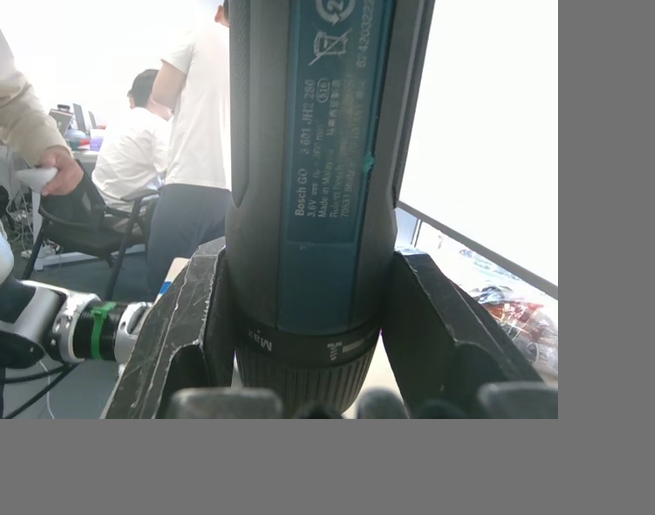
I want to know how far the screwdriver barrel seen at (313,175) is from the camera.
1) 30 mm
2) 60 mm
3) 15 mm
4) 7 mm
2
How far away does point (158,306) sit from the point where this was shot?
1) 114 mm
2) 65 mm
2
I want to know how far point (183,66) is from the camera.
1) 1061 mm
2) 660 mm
1
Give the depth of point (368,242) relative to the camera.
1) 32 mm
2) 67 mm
2
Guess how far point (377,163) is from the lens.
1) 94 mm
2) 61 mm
2
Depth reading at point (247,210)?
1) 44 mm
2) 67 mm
2
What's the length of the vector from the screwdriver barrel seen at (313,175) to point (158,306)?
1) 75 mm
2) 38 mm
2
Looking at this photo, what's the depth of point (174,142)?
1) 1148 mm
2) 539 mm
1
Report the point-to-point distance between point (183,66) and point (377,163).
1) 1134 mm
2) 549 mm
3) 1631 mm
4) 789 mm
1
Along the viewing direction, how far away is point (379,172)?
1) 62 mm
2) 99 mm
1
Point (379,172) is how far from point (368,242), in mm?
14 mm
